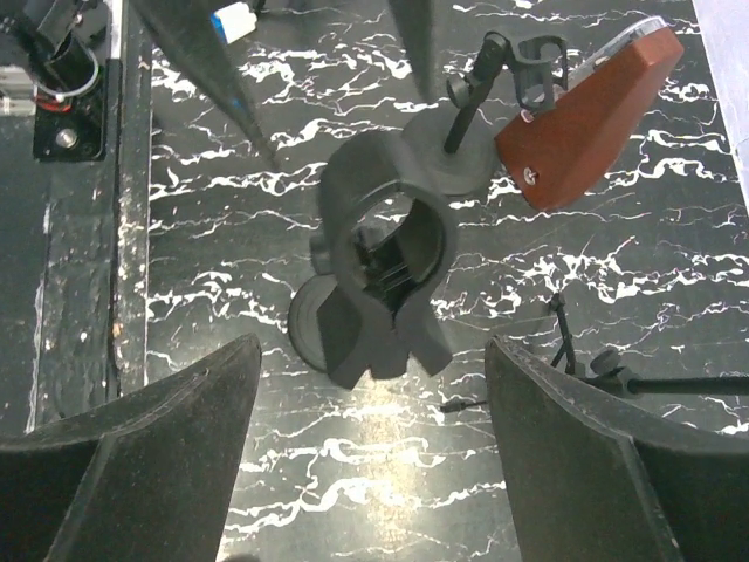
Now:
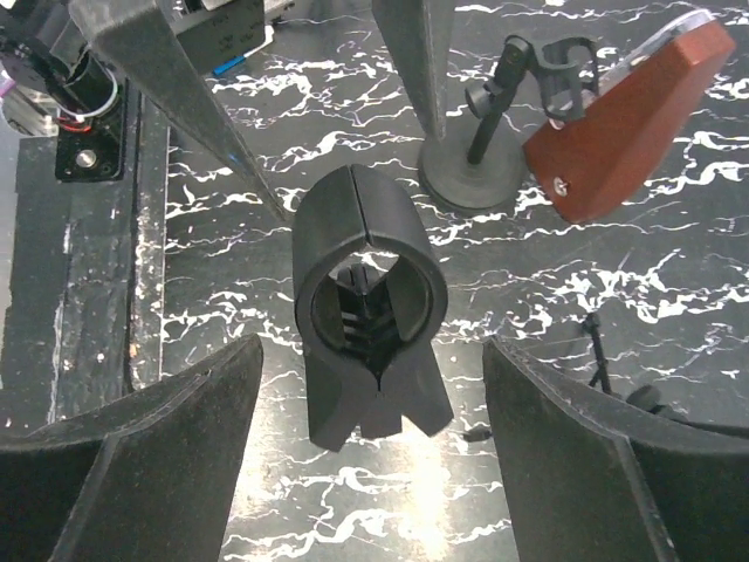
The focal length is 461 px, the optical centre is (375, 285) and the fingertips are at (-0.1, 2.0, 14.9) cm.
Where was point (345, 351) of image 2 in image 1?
[366, 291]
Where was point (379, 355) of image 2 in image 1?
[393, 297]
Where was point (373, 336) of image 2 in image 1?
[384, 284]
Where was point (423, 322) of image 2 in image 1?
[435, 264]
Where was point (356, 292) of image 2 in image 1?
[366, 249]
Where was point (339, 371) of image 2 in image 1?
[361, 308]
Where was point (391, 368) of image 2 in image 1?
[405, 306]
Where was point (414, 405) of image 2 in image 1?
[421, 345]
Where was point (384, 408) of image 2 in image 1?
[395, 346]
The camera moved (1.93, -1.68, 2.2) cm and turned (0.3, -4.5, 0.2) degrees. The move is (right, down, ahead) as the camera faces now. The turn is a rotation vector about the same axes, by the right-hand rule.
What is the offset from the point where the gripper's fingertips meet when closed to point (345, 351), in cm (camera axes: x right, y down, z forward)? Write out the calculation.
Same point in image 1: (366, 291)
Lens distortion: small
With the camera's turn undone = (366, 291) rotated by (-0.3, 4.5, -0.2) degrees = (402, 293)
Disparity in y = 293 − 351 = -58 px
Pixels from centre = 293 − 285 = 8 px
Depth = (focal length × move down − pixels from centre × move ahead) ÷ disparity = (461 × (-1.68) − 8 × 2.2) ÷ (-58) = (-774.48 − 17.6) ÷ (-58) = -792.08 ÷ (-58) = 13.7 cm
Right of the camera = (x − centre x) × depth ÷ focal length = (345 − 375) × 13.7 ÷ 461 = -0.9 cm
Down from the camera = (y − centre y) × depth ÷ focal length = (351 − 285) × 13.7 ÷ 461 = 2.0 cm
From the fingertips = (right, down, depth) − fingertips = (-0.9, 2.0, 13.7) − (-0.1, 2.0, 14.9) = (-0.8, 0.0, -1.2) cm
Would the fingertips close on that exact spot? yes
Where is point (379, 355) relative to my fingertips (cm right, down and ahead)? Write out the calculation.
Same point in image 1: (393, 297)
Lens distortion: small
With the camera's turn undone = (393, 297) rotated by (-0.3, 4.5, -0.2) degrees = (430, 299)
Disparity in y = 299 − 355 = -56 px
Pixels from centre = 299 − 285 = 14 px
Depth = (focal length × move down − pixels from centre × move ahead) ÷ disparity = (461 × (-1.68) − 14 × 2.2) ÷ (-56) = (-774.48 − 30.8) ÷ (-56) = -805.28 ÷ (-56) = 14.4 cm
Right of the camera = (x − centre x) × depth ÷ focal length = (379 − 375) × 14.4 ÷ 461 = 0.1 cm
Down from the camera = (y − centre y) × depth ÷ focal length = (355 − 285) × 14.4 ÷ 461 = 2.2 cm
From the fingertips = (right, down, depth) − fingertips = (0.1, 2.2, 14.4) − (-0.1, 2.0, 14.9) = (0.2, 0.2, -0.5) cm
Would the fingertips close on that exact spot? yes
